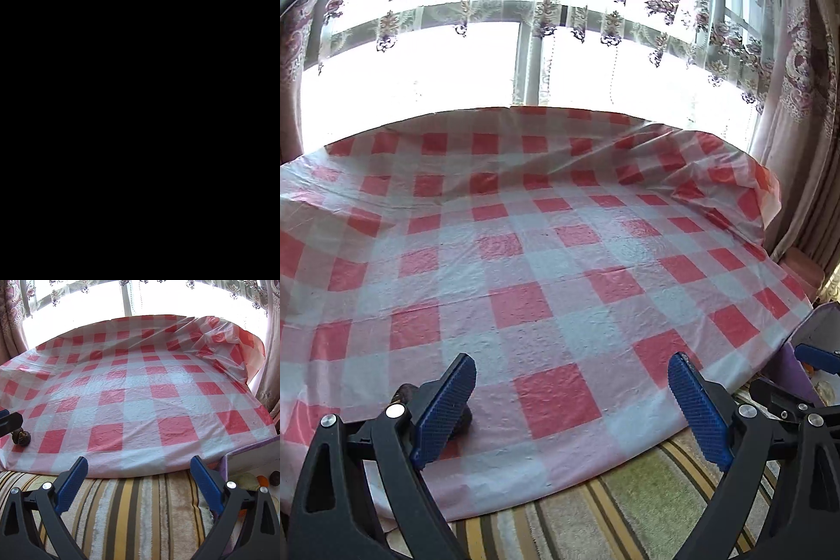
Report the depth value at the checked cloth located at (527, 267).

About 0.32 m from the camera.

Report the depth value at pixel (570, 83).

About 0.58 m from the camera.

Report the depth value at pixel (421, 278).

About 0.30 m from the camera.

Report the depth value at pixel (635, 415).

About 0.19 m from the camera.

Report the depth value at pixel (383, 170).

About 0.42 m from the camera.

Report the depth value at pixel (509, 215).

About 0.43 m from the camera.

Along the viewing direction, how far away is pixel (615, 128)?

I'd estimate 0.60 m.

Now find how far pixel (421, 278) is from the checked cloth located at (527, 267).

Somewhere around 0.14 m.

